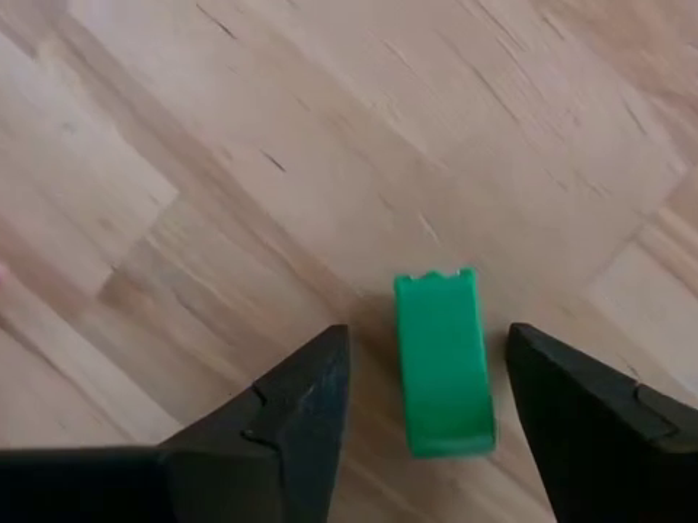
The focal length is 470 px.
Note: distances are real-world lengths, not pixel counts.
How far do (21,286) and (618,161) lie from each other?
5.83 inches

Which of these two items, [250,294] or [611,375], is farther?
[250,294]

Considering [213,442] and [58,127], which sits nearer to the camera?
[213,442]

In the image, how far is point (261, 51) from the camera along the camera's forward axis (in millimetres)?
113

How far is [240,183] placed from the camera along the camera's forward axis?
115 mm

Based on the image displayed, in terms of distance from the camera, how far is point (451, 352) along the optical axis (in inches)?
3.69

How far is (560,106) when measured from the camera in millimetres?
103

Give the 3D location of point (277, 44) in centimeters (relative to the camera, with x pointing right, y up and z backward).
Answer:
(-1.7, 5.1, -11.2)

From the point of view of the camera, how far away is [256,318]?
0.382 feet

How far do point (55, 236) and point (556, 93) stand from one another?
0.125 metres

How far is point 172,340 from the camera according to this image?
0.120 meters

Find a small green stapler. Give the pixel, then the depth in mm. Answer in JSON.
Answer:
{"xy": [442, 362], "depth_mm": 94}

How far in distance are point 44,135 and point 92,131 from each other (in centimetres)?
1.3

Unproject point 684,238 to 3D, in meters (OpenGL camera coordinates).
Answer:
(0.076, 0.005, -0.100)

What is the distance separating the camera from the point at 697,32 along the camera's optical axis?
0.319 ft

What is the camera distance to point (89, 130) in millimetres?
121

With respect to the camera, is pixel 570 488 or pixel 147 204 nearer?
pixel 570 488

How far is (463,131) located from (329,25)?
40 mm
